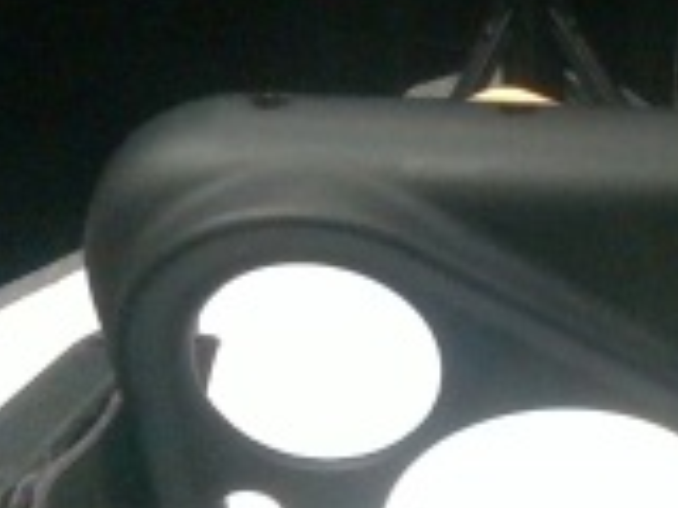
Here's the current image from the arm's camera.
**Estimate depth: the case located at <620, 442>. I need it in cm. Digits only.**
6.9

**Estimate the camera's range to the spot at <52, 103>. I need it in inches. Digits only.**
45.3

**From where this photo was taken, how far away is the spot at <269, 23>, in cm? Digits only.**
133.9

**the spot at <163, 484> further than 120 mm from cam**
No.

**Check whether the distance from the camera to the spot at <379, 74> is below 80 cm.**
No.

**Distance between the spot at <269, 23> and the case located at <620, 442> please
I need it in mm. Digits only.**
1319

